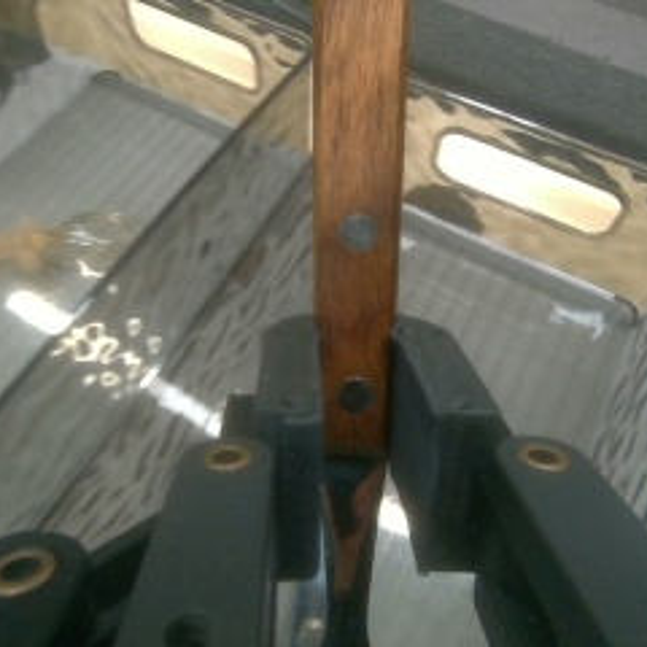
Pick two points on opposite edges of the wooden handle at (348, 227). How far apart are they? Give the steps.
True size ≈ 1.1 cm
Edge pixels: (316, 227), (397, 227)
Apparent size = 397 - 316 = 81 px
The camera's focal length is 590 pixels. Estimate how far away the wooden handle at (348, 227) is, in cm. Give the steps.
Distance = focal length * true size / apparent size = 590 * 1.1 / 81 = 8.0 cm
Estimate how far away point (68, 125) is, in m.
0.338
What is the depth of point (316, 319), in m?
0.087
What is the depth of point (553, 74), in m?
1.404
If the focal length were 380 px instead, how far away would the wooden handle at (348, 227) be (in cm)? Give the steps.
Distance = focal length * true size / apparent size = 380 * 1.1 / 81 = 5.2 cm
